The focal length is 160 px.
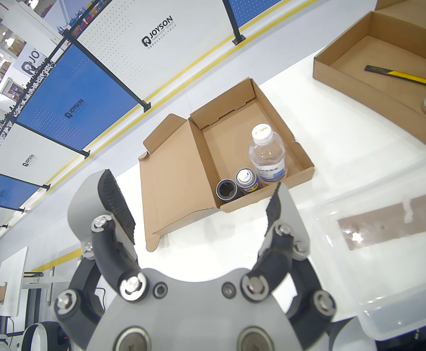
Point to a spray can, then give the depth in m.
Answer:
[247, 179], 0.329 m

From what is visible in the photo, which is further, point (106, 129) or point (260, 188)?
point (106, 129)

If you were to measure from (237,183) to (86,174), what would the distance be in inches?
119.73

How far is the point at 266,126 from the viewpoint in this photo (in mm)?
260

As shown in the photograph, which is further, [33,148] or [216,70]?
[33,148]

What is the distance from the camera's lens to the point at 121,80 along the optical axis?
195.1 cm

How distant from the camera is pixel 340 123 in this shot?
1.284 ft

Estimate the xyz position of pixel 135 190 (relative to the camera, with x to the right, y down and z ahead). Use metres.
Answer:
(-0.303, 0.057, 0.607)

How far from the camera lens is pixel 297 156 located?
38.1cm

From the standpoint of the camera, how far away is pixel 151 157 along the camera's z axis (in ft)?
1.924

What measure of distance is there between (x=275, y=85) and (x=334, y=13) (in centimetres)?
194.2

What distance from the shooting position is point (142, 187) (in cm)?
56.6

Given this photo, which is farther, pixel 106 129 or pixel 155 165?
pixel 106 129

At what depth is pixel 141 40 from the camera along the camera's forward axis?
1676 mm

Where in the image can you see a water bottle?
[267, 156]

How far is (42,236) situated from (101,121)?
2407 mm

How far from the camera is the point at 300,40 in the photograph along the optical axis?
156.2 cm

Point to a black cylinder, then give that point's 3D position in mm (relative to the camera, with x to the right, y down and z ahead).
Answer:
(226,189), at (31, 33, 381)

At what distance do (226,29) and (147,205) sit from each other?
7.603ft

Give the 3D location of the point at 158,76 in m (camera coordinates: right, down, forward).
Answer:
(-0.725, -1.318, 2.080)
